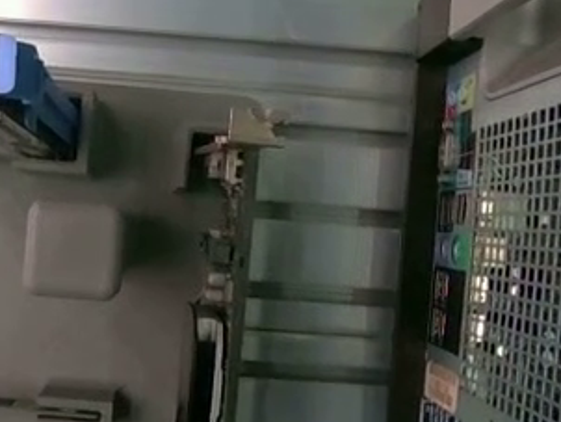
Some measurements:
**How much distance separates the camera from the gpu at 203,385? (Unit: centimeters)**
Maybe 28.0 centimeters.

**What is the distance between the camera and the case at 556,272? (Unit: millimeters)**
Approximately 253 millimeters.

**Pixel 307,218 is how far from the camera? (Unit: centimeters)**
37.2 centimeters from the camera.

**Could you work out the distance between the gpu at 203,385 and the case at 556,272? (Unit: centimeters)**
Estimated: 13.2 centimeters.

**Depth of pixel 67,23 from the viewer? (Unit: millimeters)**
I'd estimate 356 millimeters.

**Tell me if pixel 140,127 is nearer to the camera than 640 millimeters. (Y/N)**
Y.

